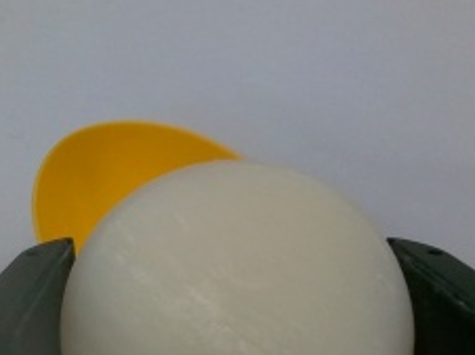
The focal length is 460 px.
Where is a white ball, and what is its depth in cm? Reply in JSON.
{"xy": [236, 309], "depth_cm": 7.2}
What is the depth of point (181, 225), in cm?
8.0
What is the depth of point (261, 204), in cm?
8.3
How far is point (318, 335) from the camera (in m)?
0.072
